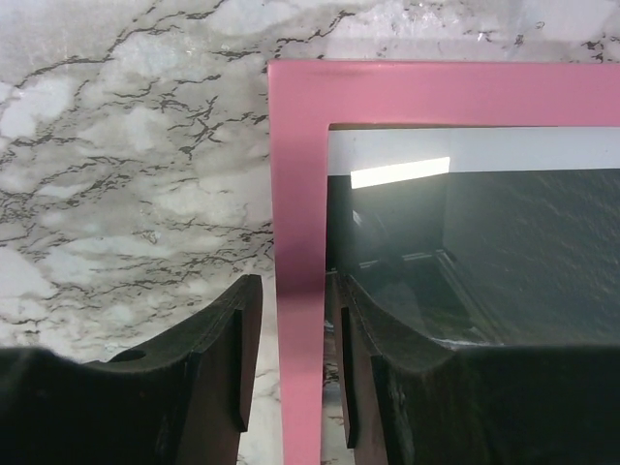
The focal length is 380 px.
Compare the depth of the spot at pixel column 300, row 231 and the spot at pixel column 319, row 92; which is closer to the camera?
The spot at pixel column 319, row 92.
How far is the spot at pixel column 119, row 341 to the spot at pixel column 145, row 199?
Approximately 80mm.
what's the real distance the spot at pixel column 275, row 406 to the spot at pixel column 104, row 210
Approximately 137mm.
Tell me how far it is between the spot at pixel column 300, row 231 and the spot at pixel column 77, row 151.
Approximately 93mm.
